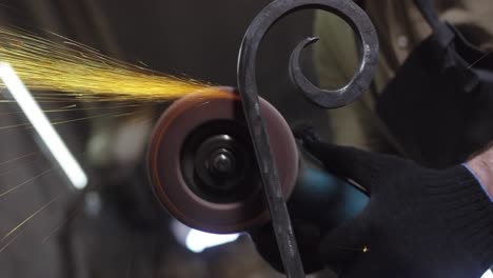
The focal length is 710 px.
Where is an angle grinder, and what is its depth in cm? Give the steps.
Position in the image: (230, 167)
Endpoints: (152, 140), (360, 207)
Span in pixels = sqrt((360 - 152)^2 + (207 - 140)^2) = 219 px
Physical span: about 18.0 cm
Depth = focal length * physical span / span in pixels = 710 * 18.0 / 219 = 58.4 cm
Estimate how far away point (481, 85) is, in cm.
80.3
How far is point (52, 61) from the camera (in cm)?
70.8
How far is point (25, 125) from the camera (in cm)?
73.4
